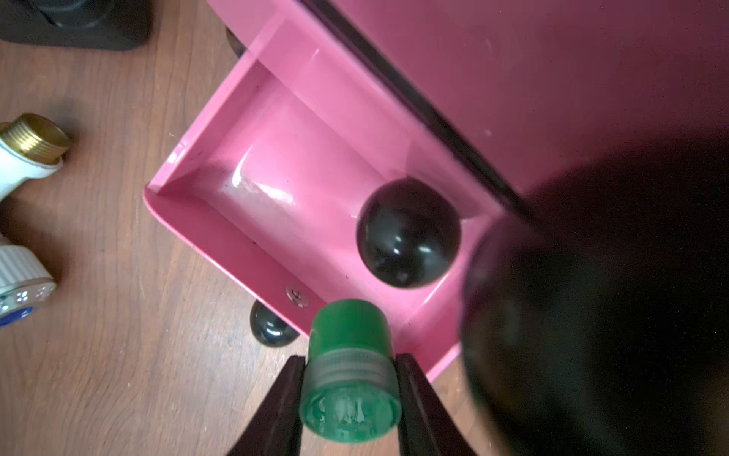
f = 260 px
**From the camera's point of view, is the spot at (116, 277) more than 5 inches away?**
yes

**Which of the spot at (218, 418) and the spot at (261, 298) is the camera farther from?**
spot at (218, 418)

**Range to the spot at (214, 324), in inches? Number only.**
6.8

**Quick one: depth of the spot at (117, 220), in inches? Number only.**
6.2

